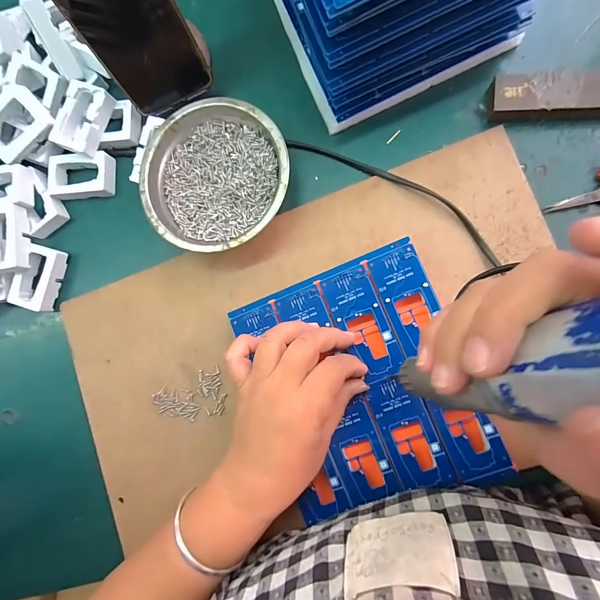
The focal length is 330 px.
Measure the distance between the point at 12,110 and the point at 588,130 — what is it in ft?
1.65

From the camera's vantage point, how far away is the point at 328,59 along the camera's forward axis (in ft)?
0.76

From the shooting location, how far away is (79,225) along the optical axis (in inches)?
13.27

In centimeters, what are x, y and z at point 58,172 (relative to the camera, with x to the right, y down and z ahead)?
(-23.7, -12.5, 32.3)

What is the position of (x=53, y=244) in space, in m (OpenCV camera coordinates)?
(-0.253, -0.057, 0.338)

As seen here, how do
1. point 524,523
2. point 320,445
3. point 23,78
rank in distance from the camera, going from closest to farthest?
point 524,523 → point 320,445 → point 23,78

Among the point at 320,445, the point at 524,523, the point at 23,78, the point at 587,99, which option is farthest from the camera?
the point at 23,78

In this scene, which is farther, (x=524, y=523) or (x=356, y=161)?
(x=356, y=161)

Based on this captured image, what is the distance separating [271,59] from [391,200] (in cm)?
18.0

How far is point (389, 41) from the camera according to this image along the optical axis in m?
0.23

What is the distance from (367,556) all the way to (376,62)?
32.2cm

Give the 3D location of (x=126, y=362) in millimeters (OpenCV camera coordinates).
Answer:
(-161, 58, 306)

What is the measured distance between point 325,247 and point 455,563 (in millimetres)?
224

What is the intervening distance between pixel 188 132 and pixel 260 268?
134 mm

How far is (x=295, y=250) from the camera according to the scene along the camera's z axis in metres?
0.29

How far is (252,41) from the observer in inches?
12.32

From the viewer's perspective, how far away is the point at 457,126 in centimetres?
27.9

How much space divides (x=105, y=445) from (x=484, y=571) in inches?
12.16

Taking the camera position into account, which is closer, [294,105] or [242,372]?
[242,372]

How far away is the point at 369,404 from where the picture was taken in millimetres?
257

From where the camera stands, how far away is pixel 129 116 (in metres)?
0.31

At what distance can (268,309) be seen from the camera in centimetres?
27.4
